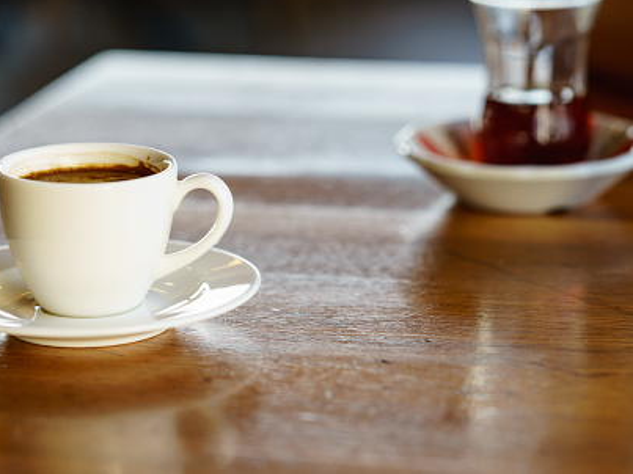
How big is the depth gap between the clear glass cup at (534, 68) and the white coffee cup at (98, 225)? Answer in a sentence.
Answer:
The gap is 19 centimetres.
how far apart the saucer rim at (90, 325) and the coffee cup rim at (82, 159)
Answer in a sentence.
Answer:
The distance is about 7 centimetres.
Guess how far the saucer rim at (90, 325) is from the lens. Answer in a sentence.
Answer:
I'd say 56 centimetres.
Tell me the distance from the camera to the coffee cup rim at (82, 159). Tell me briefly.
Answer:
61 centimetres from the camera.
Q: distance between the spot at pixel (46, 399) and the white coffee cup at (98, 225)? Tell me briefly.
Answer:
roughly 6 centimetres
